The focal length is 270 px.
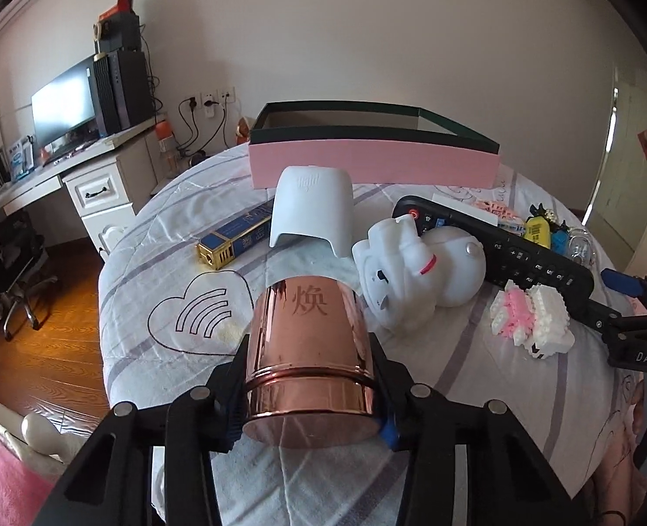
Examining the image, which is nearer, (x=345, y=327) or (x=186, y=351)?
(x=345, y=327)

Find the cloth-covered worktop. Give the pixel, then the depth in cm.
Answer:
[174,378], 10.3 cm

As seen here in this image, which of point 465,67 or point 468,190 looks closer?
point 468,190

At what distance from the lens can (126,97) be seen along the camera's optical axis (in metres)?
0.707

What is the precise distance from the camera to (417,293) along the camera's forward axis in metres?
0.111

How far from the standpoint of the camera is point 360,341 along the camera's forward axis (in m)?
0.089

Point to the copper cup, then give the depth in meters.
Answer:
[309, 360], 0.076 meters

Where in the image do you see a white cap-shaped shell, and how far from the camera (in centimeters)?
[313, 212], 15.8 centimeters

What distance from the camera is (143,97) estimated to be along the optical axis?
84.9cm

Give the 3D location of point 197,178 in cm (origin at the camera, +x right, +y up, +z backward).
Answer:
(-14.5, 10.0, -27.8)

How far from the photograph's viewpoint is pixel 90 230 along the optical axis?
81.1 cm

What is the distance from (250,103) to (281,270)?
4.263 feet

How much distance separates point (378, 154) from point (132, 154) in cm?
99.6

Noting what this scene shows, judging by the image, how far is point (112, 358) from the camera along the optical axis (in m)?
0.108

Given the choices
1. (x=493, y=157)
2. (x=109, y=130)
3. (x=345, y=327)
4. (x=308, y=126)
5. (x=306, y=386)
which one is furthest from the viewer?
(x=109, y=130)

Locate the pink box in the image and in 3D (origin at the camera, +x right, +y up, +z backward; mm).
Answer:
(375, 164), at (52, 98, -252)

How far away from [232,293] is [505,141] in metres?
2.042

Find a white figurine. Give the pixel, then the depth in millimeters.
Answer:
(418,282), 110 millimeters

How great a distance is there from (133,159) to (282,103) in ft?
2.558

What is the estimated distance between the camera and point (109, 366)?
0.105 meters

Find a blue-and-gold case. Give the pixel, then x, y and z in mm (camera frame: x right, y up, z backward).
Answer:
(235, 242), at (-57, 13, -167)

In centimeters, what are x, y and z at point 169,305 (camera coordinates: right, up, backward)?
(-8.8, -2.4, -13.6)

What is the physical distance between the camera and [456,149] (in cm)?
24.7
